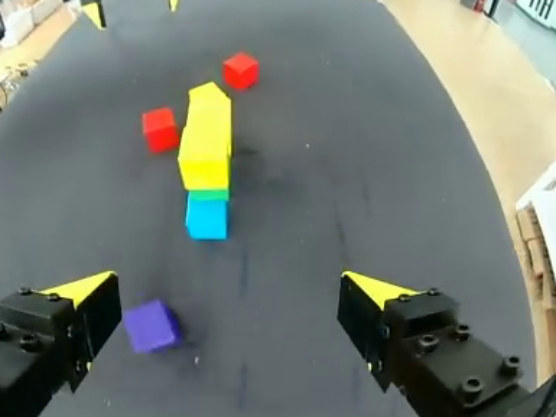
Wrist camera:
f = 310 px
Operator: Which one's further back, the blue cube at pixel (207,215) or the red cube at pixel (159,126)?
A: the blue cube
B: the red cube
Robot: B
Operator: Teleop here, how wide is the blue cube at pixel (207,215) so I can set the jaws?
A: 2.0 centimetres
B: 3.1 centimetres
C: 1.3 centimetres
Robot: B
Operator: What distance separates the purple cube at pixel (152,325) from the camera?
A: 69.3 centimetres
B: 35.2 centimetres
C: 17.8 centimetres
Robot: C
